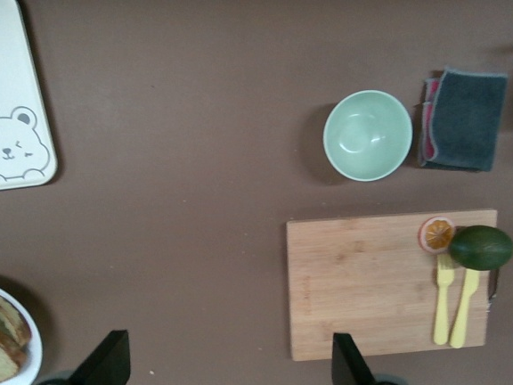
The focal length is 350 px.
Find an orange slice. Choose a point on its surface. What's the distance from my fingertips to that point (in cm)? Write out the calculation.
Where the fingertips would meet: at (234, 340), depth ~ 16.4 cm
Orange slice: at (437, 231), depth ~ 53.1 cm
Forward = object depth - fingertip depth = 53.1 - 16.4 = 36.7 cm
Right of the fingertips ~ 29.1 cm
Down from the fingertips ~ -3.5 cm
Total distance = sqrt(forward**2 + right**2 + down**2) = sqrt(36.7**2 + 29.1**2 + (-3.5)**2) = 47.0 cm
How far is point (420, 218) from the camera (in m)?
0.53
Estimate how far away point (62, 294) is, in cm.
55.1
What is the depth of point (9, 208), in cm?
51.9
